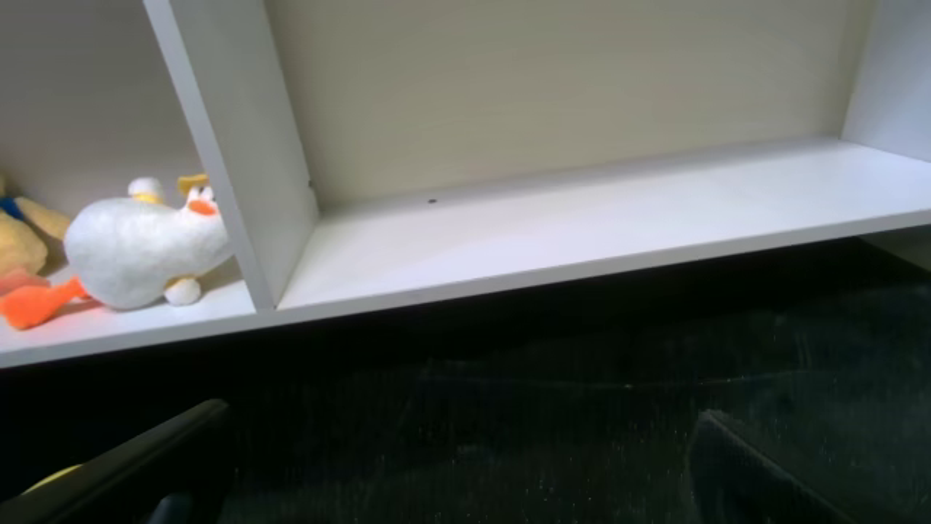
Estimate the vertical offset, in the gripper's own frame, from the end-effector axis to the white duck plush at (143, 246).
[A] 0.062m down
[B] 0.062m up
A
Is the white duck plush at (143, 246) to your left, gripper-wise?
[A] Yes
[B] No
A
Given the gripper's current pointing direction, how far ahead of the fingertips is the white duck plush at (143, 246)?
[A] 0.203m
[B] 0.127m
A
